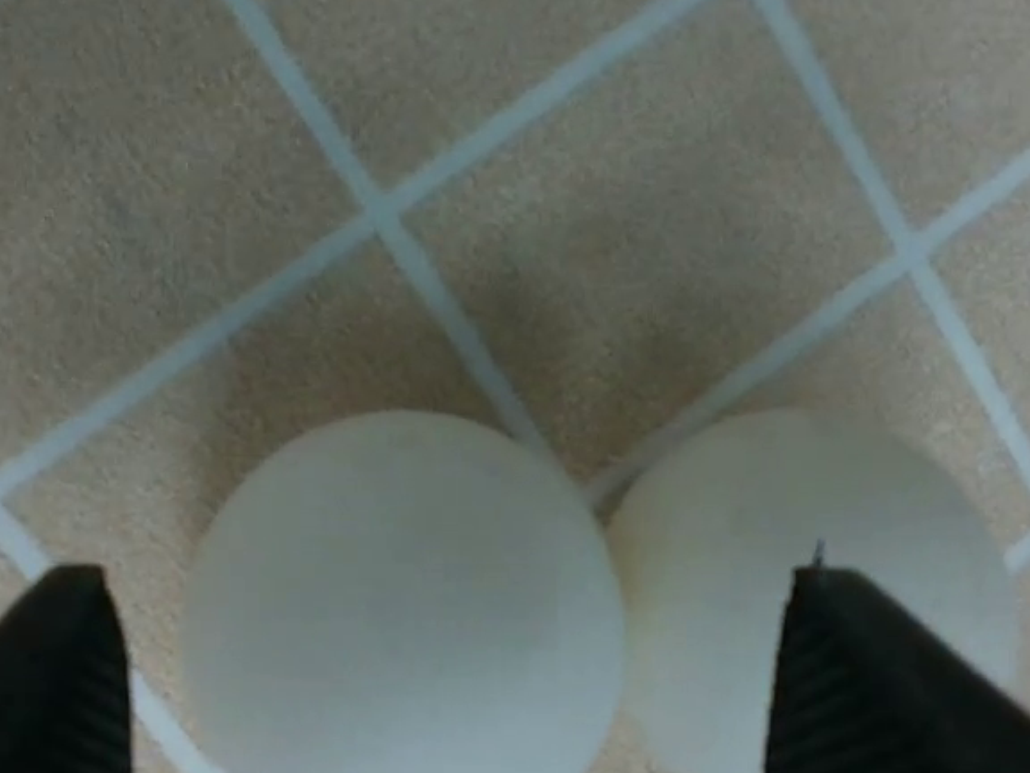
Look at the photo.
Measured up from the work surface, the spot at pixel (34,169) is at 0 millimetres.
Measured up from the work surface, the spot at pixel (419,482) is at 29 millimetres.
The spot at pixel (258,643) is 28 millimetres above the work surface.
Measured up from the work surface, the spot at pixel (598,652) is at 31 millimetres.
